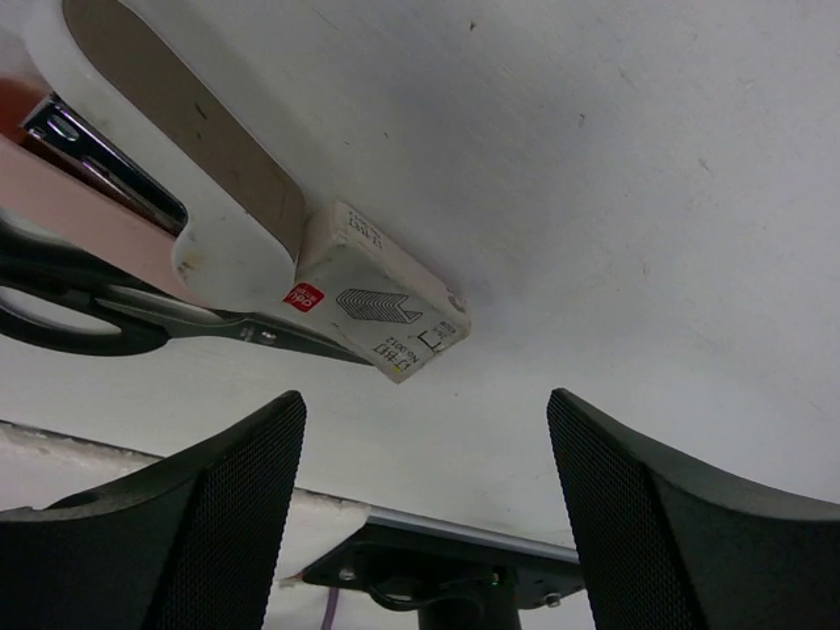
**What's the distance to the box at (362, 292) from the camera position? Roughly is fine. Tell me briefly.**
The distance from the camera to the box at (362, 292) is 136 mm.

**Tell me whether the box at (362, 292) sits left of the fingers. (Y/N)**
Y

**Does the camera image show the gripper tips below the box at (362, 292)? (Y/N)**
Y.

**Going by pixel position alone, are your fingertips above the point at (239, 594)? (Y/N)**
Y.

